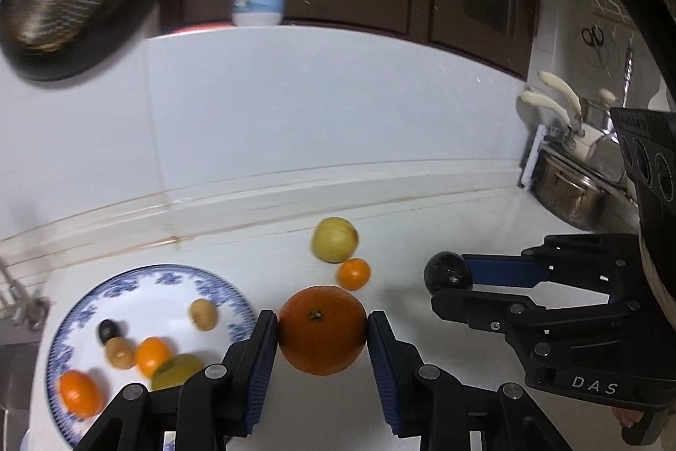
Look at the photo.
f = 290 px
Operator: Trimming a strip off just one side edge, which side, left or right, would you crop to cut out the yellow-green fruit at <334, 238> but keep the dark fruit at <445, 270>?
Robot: left
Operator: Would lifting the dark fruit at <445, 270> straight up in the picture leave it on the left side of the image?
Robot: no
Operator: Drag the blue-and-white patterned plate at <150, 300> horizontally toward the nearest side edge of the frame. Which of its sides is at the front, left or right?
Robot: left
